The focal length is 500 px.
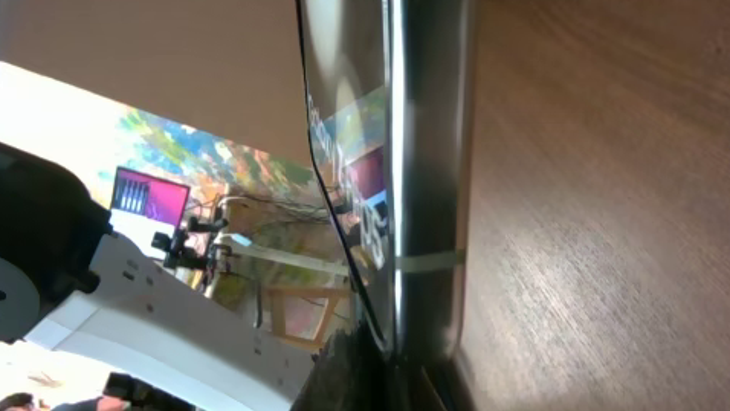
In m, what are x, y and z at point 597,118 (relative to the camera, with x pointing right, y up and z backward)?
(0.192, 0.072, -0.397)

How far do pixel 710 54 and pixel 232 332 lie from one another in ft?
1.233

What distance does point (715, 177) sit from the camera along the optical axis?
11.71 inches

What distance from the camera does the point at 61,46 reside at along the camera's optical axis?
66.7 centimetres

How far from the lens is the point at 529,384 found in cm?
39.6

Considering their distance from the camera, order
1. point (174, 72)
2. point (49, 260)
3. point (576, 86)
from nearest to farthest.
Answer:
point (49, 260), point (576, 86), point (174, 72)

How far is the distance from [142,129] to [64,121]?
0.316 m

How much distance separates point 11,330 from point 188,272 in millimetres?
1790

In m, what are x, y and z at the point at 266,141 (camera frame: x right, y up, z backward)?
(-0.164, 0.108, -0.832)

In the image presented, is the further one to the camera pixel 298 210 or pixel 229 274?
pixel 298 210

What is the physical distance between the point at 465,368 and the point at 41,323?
347mm

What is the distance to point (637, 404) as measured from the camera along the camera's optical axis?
1.018 ft

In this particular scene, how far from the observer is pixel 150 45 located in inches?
27.63

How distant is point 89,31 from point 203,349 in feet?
1.816

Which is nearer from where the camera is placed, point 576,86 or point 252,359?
point 252,359

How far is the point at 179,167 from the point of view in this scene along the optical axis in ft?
7.679

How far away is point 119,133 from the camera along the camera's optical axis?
2.239 metres

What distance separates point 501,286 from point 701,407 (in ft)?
0.632

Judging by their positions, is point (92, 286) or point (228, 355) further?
point (228, 355)

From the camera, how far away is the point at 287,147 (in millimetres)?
850

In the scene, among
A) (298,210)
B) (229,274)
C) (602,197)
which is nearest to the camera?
(602,197)

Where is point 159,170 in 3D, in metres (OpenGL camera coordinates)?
(-0.956, 0.166, -2.329)

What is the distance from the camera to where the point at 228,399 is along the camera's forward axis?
0.344 m
